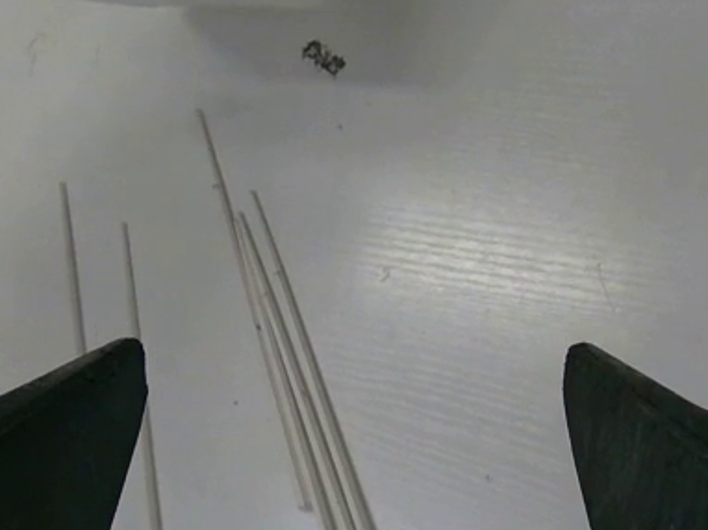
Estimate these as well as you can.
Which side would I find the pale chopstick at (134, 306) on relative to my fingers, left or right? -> left
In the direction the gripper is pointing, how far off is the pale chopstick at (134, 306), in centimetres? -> 17.9
